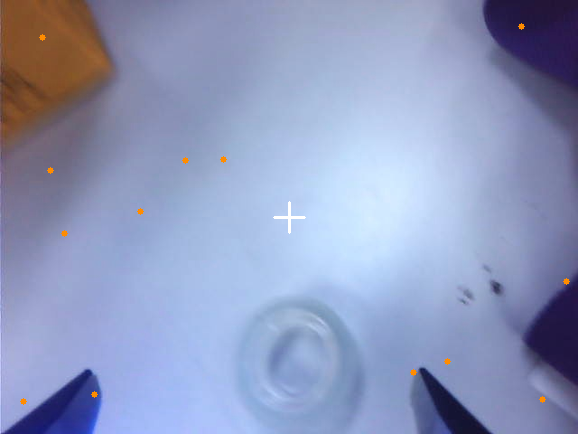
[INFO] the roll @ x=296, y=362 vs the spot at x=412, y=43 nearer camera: The roll @ x=296, y=362
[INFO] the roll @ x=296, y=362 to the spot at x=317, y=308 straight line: 2.4 cm
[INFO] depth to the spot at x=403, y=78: 21.0 cm
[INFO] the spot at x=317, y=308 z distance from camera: 17.8 cm
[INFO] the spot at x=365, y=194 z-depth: 19.1 cm
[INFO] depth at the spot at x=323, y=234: 19.0 cm
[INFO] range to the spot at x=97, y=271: 21.6 cm
